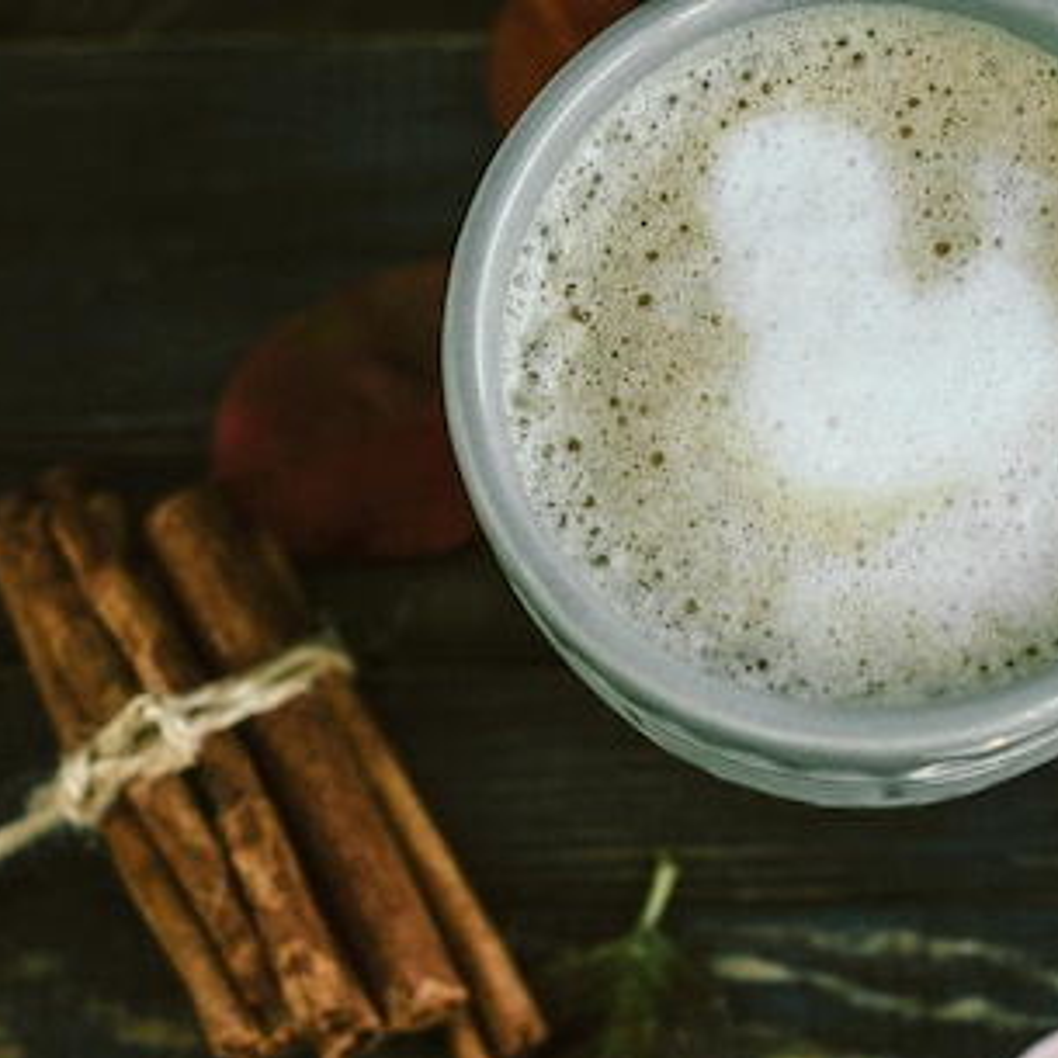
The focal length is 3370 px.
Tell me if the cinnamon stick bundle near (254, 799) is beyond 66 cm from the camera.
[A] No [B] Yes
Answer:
[A]
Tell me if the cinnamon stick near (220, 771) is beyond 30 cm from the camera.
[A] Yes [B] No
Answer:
[A]
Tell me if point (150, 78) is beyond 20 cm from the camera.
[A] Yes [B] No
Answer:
[A]
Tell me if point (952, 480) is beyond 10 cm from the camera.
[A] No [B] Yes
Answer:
[B]
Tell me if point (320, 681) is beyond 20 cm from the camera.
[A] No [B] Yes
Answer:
[B]
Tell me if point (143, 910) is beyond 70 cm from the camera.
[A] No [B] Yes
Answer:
[A]
